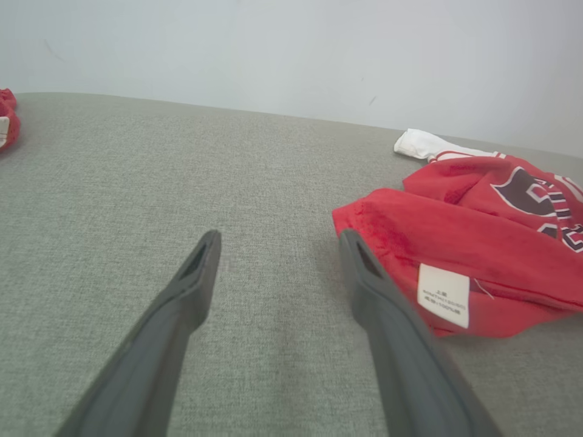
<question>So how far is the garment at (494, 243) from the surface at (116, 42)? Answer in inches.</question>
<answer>Roughly 24.0 inches</answer>
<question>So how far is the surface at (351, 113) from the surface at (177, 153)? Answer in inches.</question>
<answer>Roughly 17.1 inches</answer>
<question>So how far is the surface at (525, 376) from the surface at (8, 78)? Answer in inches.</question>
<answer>Roughly 31.6 inches</answer>
